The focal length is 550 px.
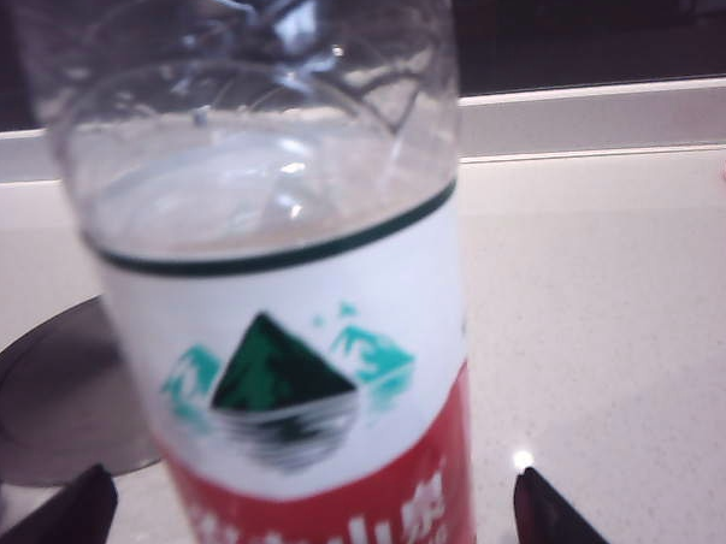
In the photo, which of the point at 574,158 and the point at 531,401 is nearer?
the point at 531,401

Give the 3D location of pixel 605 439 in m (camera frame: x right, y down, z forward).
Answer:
(0.091, 0.063, 0.205)

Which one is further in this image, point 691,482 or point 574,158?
point 574,158

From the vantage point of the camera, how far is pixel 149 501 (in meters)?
0.206

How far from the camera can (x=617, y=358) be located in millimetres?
246

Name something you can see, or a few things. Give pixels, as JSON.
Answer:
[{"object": "mineral water bottle", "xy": [276, 301]}]

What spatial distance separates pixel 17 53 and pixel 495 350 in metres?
0.611

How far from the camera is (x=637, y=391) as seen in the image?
225 mm

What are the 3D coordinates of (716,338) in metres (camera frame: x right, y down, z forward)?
(0.162, 0.031, 0.249)

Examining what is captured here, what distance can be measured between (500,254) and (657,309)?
3.94 inches

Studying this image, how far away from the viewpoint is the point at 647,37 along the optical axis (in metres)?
0.474

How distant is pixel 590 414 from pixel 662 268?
13.5 cm

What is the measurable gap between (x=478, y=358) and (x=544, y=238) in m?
0.139

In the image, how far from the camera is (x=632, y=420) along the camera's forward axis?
0.696 ft

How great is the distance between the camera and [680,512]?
0.175m

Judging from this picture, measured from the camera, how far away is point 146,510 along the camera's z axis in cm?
20.2

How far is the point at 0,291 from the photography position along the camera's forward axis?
0.396 metres

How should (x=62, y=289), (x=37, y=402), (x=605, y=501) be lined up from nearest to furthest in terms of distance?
(x=605, y=501) < (x=37, y=402) < (x=62, y=289)
